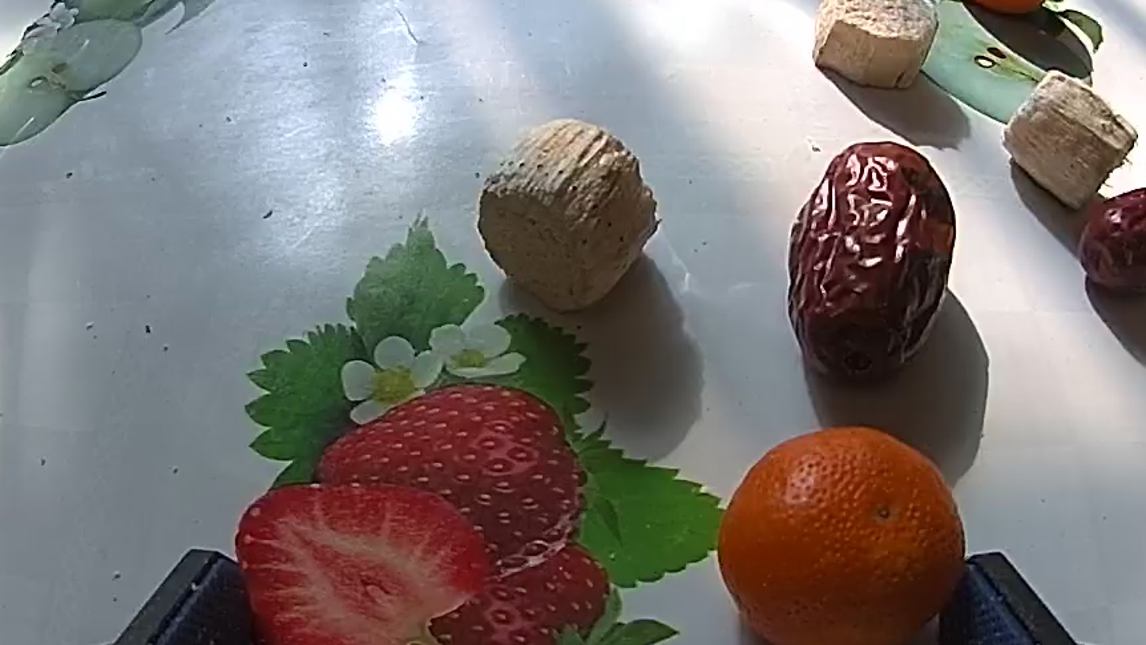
- Looking at the picture, is the pale beige rough-cut chunk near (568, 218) down or up from the small round orange citrus fruit near (840, 536)? Just say which.
- up
- The large red date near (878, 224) doesn't move. Which way, right or left, does the pale beige rough-cut chunk need to travel in the image to reach it?
- right
- If you use the pale beige rough-cut chunk as a reference, is the small round orange citrus fruit near (840, 536) on the left or the right in the photo?
- right
- Regarding the picture, is the large red date down or up from the small round orange citrus fruit near (840, 536)?
- up
